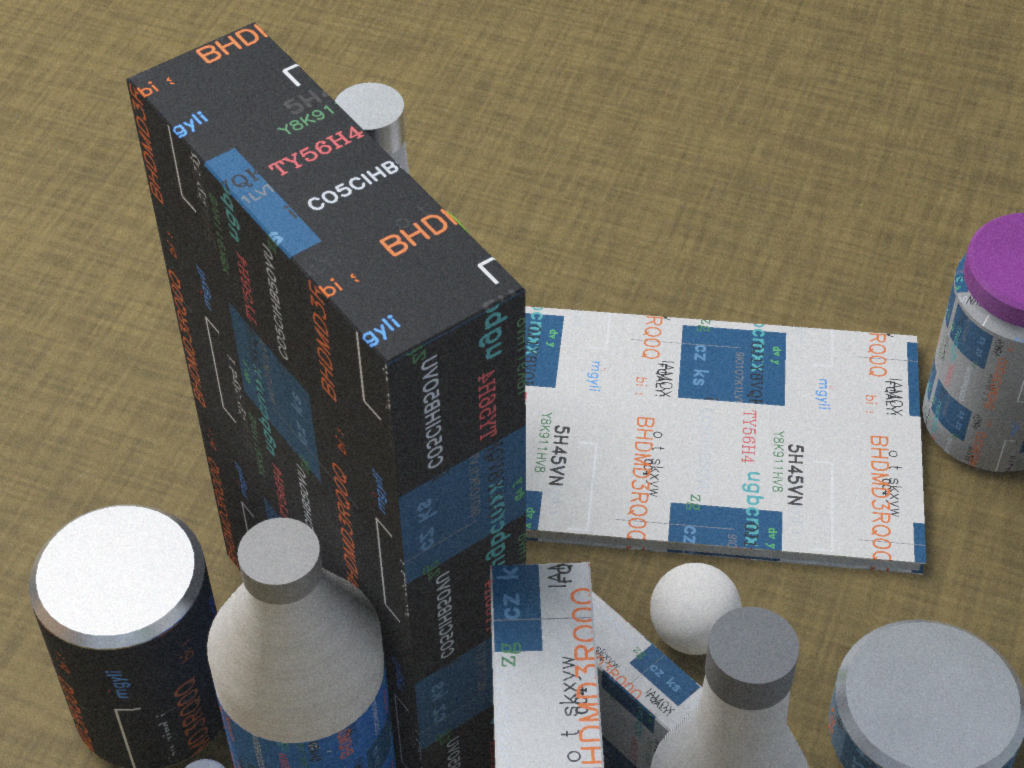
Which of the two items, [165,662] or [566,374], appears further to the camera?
[566,374]

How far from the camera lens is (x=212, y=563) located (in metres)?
0.926

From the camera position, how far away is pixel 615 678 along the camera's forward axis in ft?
2.577

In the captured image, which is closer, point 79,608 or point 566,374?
point 79,608

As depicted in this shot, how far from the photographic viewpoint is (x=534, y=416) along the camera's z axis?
97.2 centimetres

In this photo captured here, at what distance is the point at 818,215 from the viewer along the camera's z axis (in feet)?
3.544

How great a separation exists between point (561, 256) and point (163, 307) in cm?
22.4

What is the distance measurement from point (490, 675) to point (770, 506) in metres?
0.209

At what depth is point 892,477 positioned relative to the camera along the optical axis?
0.945 m

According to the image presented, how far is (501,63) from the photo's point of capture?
1169 mm

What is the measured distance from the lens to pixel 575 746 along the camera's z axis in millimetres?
650

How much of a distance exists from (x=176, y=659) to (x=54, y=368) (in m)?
0.269

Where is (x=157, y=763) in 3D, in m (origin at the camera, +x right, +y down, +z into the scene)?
(-0.160, 0.171, 0.844)

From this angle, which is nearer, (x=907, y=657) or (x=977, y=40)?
(x=907, y=657)

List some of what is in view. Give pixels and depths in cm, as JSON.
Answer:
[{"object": "can", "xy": [926, 700], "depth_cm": 83.3}]

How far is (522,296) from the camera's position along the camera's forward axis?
0.626 m

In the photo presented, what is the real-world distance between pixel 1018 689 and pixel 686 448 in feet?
0.689

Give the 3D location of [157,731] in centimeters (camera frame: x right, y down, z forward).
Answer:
(-15.6, 15.3, 82.4)
